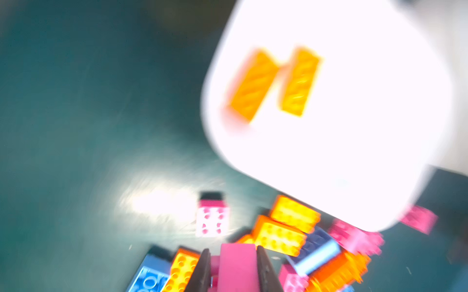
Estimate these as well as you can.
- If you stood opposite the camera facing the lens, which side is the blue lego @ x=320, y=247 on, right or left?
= left
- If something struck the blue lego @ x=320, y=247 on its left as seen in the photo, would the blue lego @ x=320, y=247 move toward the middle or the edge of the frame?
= the edge
